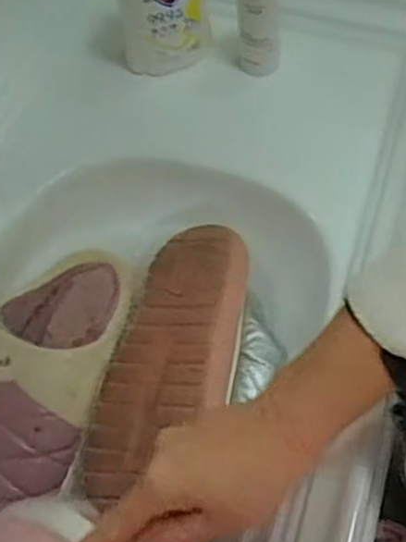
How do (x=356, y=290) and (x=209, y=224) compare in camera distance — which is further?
(x=209, y=224)

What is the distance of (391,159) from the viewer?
696 millimetres

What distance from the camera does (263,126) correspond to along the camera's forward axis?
768 mm

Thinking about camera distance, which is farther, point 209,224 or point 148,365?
point 209,224

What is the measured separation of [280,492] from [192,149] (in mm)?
430

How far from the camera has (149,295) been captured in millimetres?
644

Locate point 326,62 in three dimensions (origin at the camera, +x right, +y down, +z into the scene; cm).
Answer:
(12.9, -21.9, 72.6)

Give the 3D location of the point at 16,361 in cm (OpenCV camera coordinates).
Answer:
(-14.6, 6.9, 59.2)

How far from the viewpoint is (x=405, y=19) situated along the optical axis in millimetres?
677

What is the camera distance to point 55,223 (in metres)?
0.672

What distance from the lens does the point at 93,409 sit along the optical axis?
2.019ft

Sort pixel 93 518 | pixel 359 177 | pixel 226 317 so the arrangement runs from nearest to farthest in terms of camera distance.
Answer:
pixel 93 518, pixel 226 317, pixel 359 177

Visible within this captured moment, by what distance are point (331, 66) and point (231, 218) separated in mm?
202

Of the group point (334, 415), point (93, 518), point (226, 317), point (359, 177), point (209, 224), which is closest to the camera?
point (334, 415)

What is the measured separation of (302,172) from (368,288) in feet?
1.297

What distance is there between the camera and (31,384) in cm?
58.8

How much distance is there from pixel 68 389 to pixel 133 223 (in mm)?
172

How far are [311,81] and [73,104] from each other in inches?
9.82

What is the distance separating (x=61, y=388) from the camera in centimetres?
59.4

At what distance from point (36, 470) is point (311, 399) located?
0.273 m

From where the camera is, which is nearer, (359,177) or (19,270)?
(19,270)

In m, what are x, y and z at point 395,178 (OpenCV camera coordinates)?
(0.192, -0.091, 0.697)

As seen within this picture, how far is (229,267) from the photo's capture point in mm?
623
